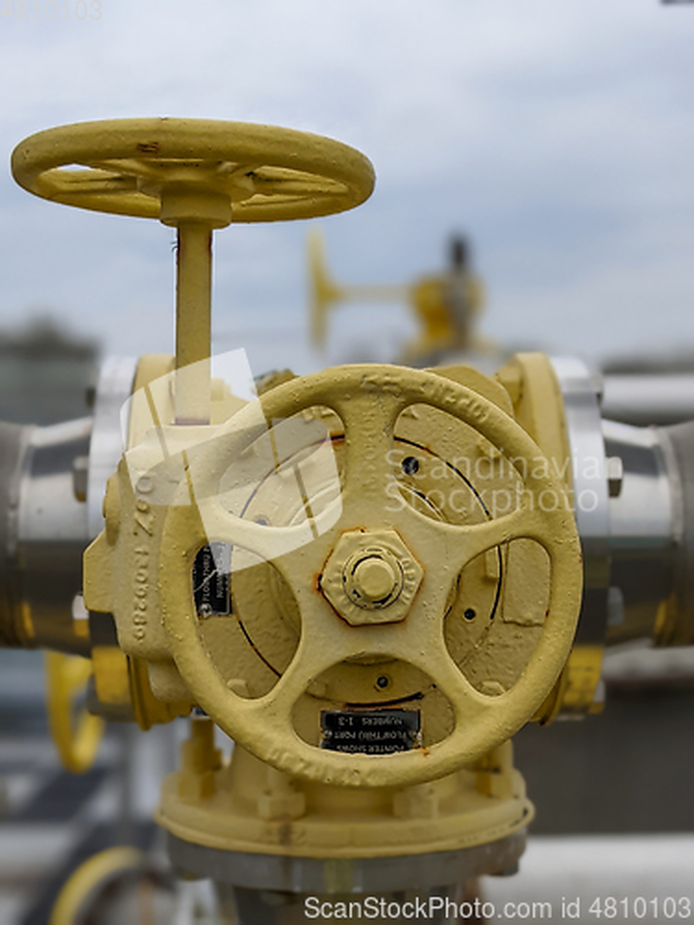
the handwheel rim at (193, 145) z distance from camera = 0.746 meters.
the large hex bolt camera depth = 0.731 meters.
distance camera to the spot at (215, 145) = 0.745 meters.
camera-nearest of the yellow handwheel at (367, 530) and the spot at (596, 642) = The yellow handwheel at (367, 530).
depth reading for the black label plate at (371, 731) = 0.815 meters.
